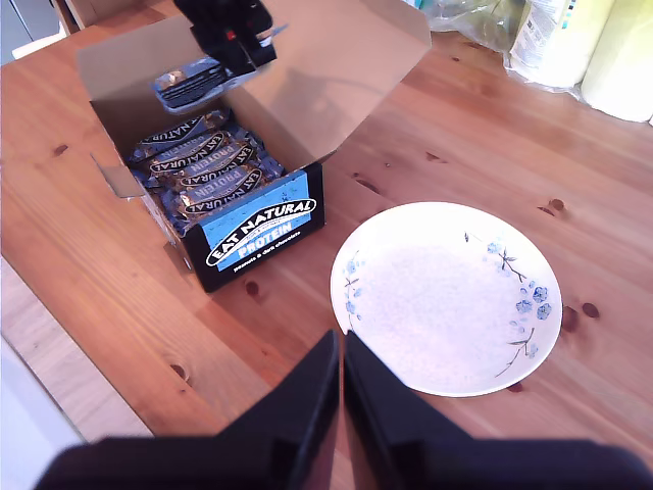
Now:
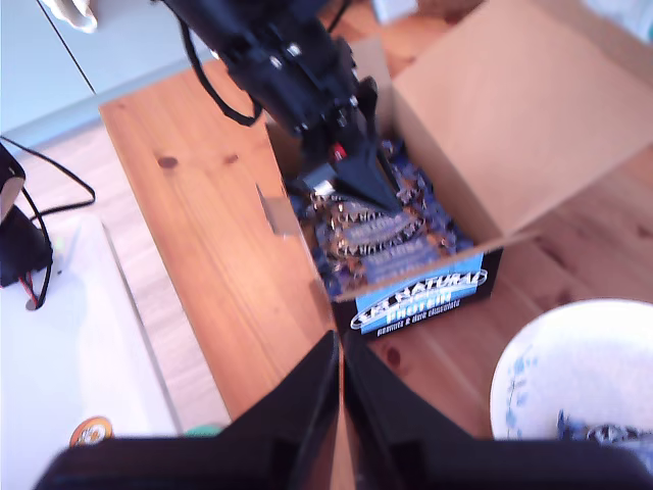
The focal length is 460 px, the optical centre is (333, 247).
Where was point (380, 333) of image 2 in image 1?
[236, 269]
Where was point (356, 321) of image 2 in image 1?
[210, 257]
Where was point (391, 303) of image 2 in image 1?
[239, 237]
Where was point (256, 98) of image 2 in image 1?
moved
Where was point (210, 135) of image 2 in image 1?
[33, 129]
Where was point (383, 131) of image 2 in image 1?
[211, 103]
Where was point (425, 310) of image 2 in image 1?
[272, 242]
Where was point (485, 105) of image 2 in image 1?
[290, 64]
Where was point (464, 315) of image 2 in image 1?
[307, 244]
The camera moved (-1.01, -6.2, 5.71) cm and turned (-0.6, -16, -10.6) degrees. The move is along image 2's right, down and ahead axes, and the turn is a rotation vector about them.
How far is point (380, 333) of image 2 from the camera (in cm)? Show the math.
Match in image 1: (236, 269)
Lens distortion: small
With the camera's turn undone = (236, 269) rotated by (0.6, 16, 10.6) degrees = (363, 258)
Parallax in y = 258 - 333 = -75 px
Pixels from centre = 258 - 247 = 11 px
Depth = (focal length * move down - pixels from centre * move ahead) / parallax = (460 * (-6.2) - 11 * 5.71) / (-75) = (-2852 - 62.81) / (-75) = -2914.81 / (-75) = 38.9 cm
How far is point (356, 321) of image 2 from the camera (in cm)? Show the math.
Match in image 1: (210, 257)
Lens distortion: small
With the camera's turn undone = (210, 257) rotated by (0.6, 16, 10.6) degrees = (341, 242)
Parallax in y = 242 - 321 = -79 px
Pixels from centre = 242 - 247 = -5 px
Depth = (focal length * move down - pixels from centre * move ahead) / parallax = (460 * (-6.2) - (-5) * 5.71) / (-79) = (-2852 - (-28.55)) / (-79) = -2823.45 / (-79) = 35.7 cm
